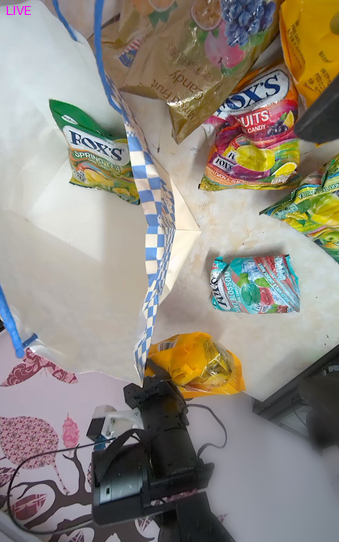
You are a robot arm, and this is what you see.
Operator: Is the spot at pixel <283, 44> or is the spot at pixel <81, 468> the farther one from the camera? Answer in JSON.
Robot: {"result": "spot at pixel <81, 468>"}
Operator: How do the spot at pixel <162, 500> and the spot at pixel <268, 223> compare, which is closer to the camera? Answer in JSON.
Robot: {"result": "spot at pixel <162, 500>"}
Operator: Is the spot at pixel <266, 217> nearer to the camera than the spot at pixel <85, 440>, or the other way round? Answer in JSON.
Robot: {"result": "spot at pixel <266, 217>"}
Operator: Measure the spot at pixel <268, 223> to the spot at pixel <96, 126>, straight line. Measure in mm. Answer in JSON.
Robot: {"result_mm": 279}
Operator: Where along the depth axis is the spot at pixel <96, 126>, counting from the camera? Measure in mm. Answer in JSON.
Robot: {"result_mm": 334}
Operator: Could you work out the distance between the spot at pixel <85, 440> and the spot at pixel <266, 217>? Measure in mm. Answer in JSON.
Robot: {"result_mm": 632}
